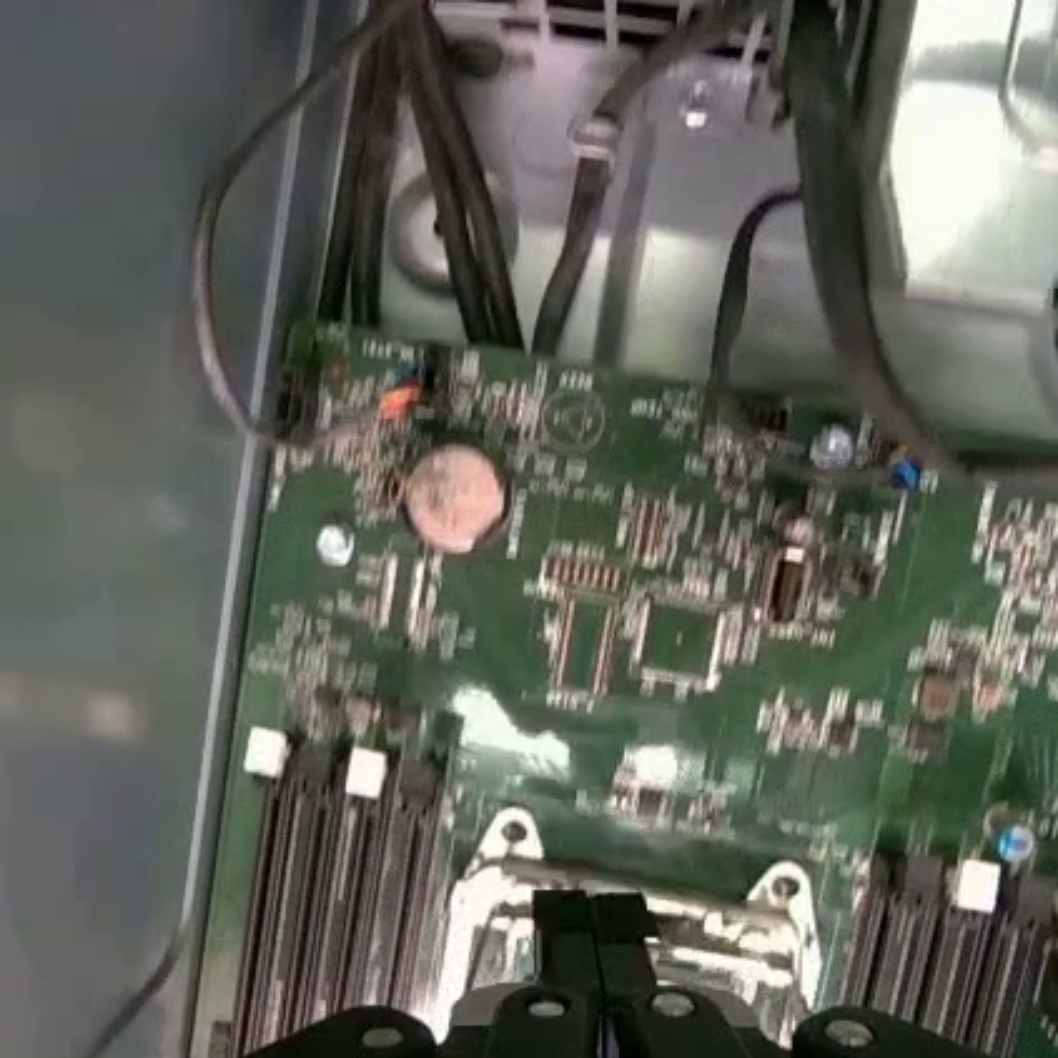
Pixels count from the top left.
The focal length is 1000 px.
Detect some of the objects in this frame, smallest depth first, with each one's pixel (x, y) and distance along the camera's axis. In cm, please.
1. black memory slot: [419, 783], 18.8 cm
2. black memory slot: [1021, 946], 19.1 cm
3. black memory slot: [963, 941], 19.3 cm
4. black memory slot: [916, 908], 19.4 cm
5. black memory slot: [868, 923], 19.6 cm
6. black cable: [735, 279], 19.8 cm
7. black cable: [475, 206], 20.4 cm
8. black memory slot: [372, 826], 20.6 cm
9. black memory slot: [392, 846], 20.7 cm
10. black memory slot: [272, 841], 20.9 cm
11. black memory slot: [274, 979], 21.3 cm

